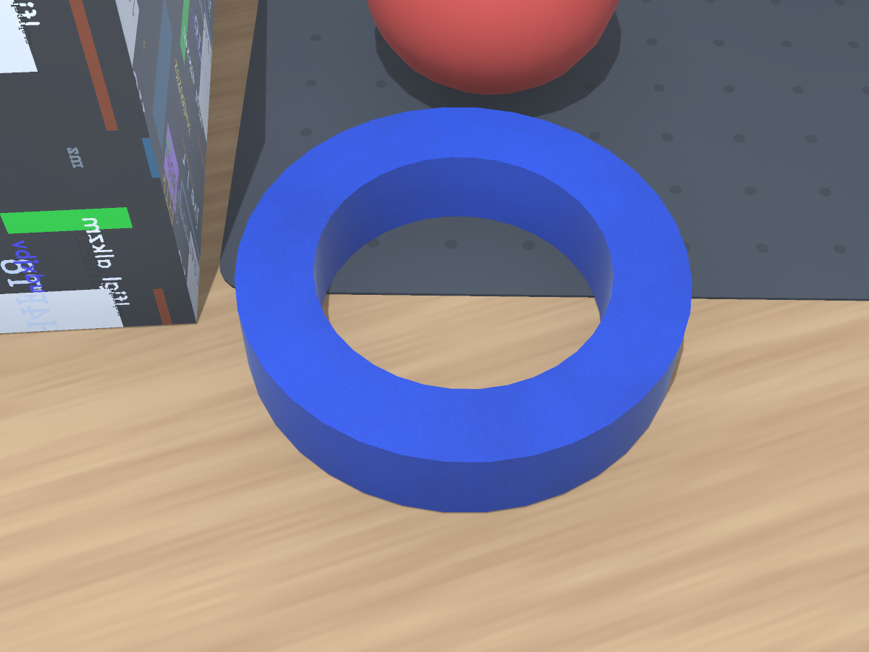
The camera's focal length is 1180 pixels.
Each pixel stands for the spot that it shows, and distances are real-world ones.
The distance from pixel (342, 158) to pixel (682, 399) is 4.4in.
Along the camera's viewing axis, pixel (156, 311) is 12.2in out.
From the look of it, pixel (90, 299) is 12.0in from the camera.
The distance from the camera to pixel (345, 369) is 11.0in.
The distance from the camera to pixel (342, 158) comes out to 12.6in.
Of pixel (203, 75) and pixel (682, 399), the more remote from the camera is pixel (203, 75).
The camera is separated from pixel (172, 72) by 11.7in.
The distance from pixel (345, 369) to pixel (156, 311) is 2.5in.
